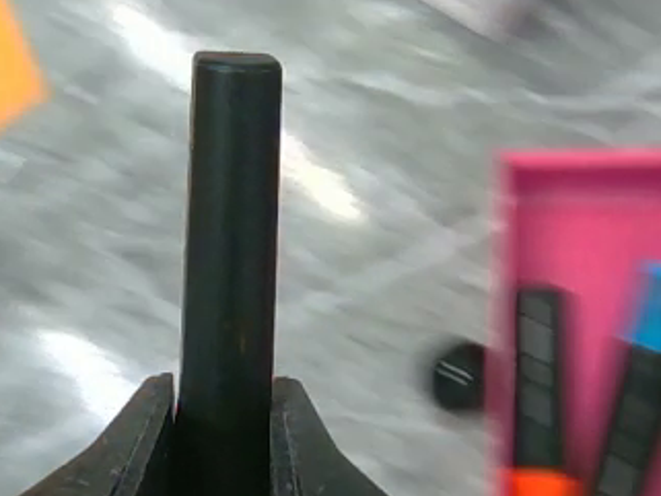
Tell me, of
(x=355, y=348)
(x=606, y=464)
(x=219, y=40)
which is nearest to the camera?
(x=606, y=464)

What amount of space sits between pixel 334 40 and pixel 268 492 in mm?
282

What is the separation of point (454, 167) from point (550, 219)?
1.84 inches

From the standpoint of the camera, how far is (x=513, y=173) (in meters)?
0.322

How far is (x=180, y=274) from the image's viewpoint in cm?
36.5

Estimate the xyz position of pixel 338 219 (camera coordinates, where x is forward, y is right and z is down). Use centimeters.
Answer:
(36.1, 0.3, -1.2)

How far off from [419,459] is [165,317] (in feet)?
0.419

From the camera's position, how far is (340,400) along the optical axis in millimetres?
349

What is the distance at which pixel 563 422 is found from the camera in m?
0.316

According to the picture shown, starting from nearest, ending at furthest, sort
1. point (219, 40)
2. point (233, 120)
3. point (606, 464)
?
point (233, 120) < point (606, 464) < point (219, 40)

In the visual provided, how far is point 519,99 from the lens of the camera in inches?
14.20

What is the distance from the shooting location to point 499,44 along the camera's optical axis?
1.196ft

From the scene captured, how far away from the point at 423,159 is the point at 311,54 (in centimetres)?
7.0

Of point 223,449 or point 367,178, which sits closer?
point 223,449

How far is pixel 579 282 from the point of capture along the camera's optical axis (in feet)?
1.104

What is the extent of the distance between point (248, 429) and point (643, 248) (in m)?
0.256

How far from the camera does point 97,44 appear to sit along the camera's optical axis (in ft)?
1.264

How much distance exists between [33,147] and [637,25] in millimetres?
276

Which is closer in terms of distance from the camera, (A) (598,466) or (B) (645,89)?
(A) (598,466)

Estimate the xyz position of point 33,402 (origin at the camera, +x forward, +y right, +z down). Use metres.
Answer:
(0.363, -0.138, 0.072)

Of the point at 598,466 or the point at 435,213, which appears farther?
the point at 435,213

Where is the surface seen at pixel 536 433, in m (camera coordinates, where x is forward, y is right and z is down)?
(0.316, 0.079, 0.072)

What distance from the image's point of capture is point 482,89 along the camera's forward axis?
36.3 cm
